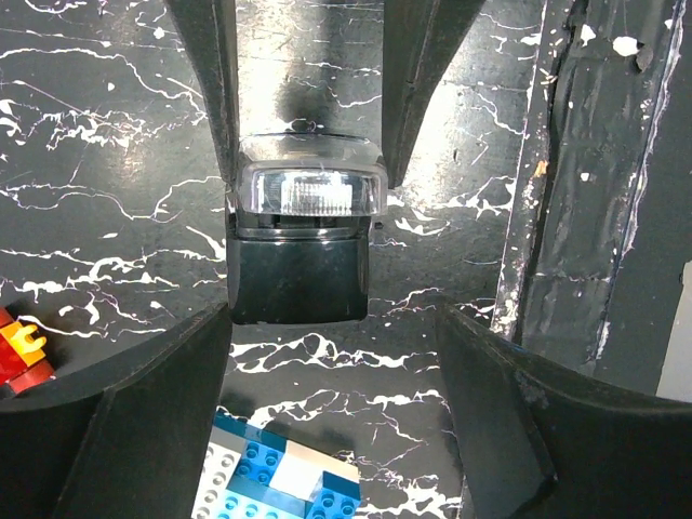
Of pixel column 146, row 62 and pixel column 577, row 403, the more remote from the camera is pixel column 146, row 62.
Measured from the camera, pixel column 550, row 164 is 31.1 centimetres away.
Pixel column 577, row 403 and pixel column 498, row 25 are 29.6 centimetres apart.
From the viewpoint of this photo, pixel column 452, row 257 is 31.7 centimetres away.
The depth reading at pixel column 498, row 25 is 28.5 centimetres.
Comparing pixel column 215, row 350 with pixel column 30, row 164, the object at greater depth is pixel column 30, row 164.
